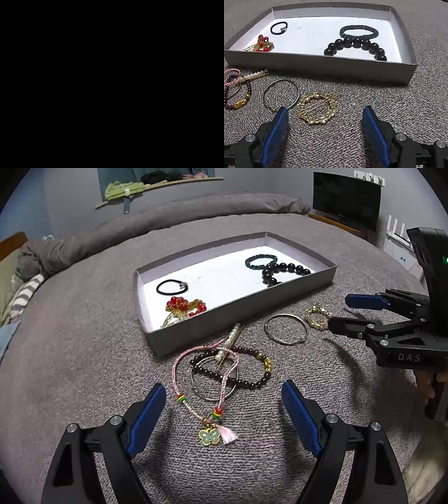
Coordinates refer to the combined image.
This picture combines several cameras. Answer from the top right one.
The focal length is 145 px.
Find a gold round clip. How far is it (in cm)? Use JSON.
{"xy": [318, 108], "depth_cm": 14.6}
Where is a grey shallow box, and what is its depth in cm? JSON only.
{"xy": [316, 63], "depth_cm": 16.5}
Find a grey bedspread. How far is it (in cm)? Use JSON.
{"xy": [443, 84], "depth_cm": 14.8}
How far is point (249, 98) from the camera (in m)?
0.164
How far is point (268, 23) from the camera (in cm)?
32.0
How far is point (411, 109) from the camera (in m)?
0.131
